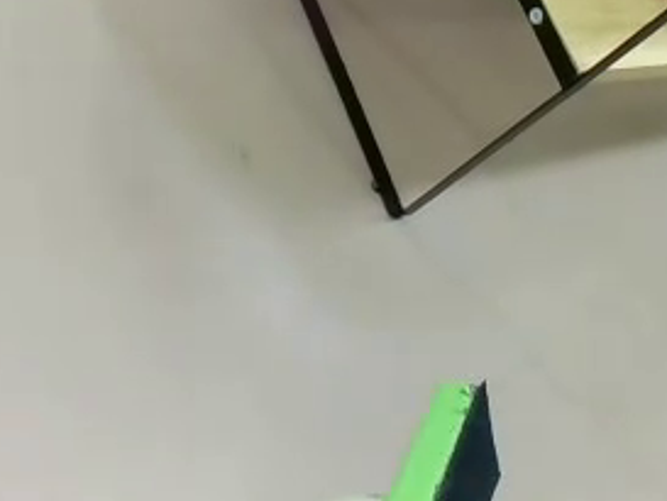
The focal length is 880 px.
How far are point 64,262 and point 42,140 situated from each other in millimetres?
72

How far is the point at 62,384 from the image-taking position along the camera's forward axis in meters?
0.414

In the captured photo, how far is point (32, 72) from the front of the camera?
0.465 metres

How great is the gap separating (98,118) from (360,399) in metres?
0.222

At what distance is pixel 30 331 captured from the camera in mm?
414

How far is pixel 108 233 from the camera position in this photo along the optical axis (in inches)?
18.53

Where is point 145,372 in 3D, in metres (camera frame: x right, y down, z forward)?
(-0.098, 0.064, 0.450)

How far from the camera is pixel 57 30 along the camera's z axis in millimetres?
484

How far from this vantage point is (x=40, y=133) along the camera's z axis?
465 millimetres

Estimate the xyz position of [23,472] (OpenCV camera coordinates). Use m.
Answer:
(-0.141, 0.102, 0.377)

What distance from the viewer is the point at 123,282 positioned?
0.466 m

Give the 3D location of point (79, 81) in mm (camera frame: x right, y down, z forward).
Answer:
(-147, -95, 486)

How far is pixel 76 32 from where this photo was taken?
492mm

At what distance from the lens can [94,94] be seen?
1.618ft
